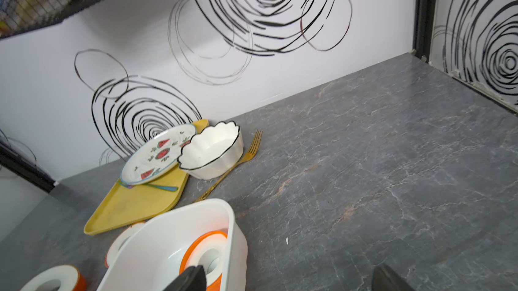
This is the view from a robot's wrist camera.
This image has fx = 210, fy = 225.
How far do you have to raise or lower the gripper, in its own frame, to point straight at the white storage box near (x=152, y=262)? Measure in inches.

6.4 down

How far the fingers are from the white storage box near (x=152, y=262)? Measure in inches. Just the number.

11.2

